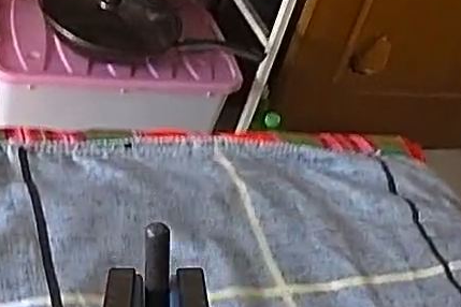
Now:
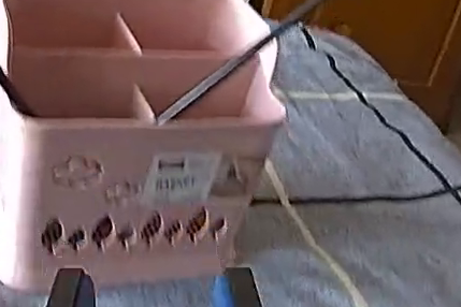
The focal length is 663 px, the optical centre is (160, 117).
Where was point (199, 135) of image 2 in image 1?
out of view
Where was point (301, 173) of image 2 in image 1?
out of view
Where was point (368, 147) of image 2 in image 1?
out of view
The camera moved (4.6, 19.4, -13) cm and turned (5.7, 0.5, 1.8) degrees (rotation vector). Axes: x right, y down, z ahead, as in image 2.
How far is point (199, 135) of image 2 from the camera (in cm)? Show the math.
In image 1: out of view, so can't triangulate
Estimated depth ~ 32.9 cm
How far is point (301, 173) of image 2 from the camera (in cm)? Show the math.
In image 1: out of view, so can't triangulate
Estimated depth ~ 49.4 cm
